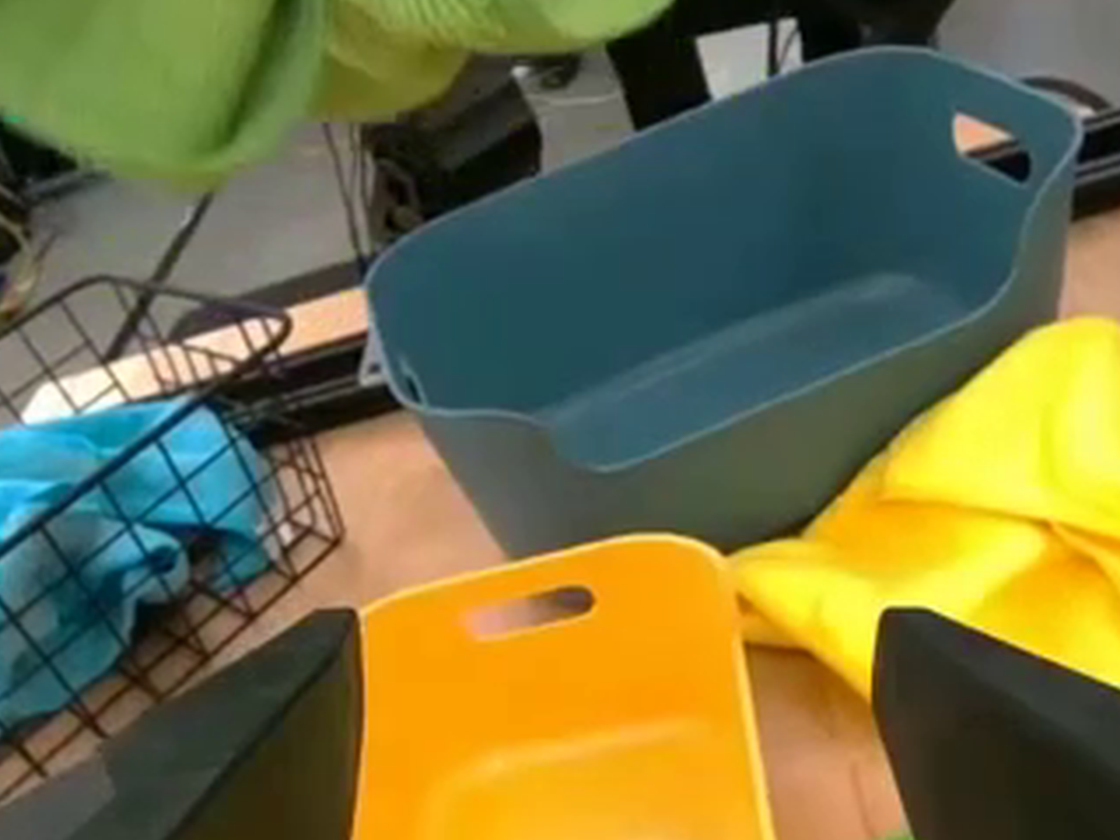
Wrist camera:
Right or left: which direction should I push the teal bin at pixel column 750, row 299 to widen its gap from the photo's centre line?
right
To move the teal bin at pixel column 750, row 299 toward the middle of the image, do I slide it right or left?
left
